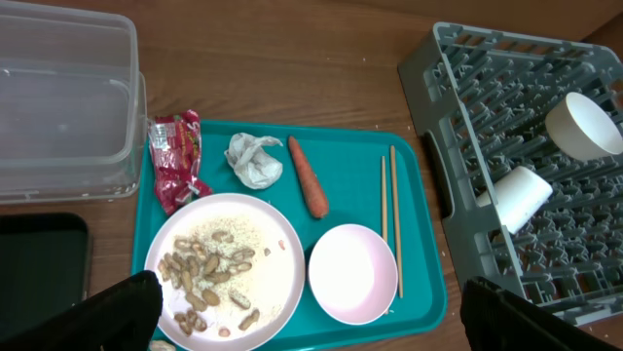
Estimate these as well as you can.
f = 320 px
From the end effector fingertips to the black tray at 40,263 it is 38.8 centimetres.
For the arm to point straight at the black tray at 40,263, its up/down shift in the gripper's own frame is 16.3 centimetres down.
